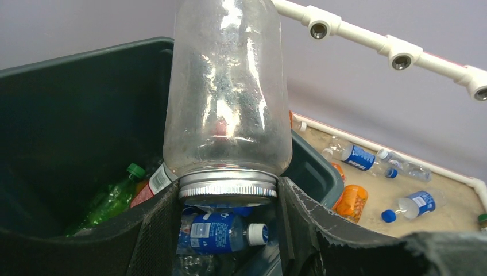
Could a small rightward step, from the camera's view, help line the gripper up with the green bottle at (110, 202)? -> No
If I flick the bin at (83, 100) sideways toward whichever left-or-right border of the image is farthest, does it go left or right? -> Right
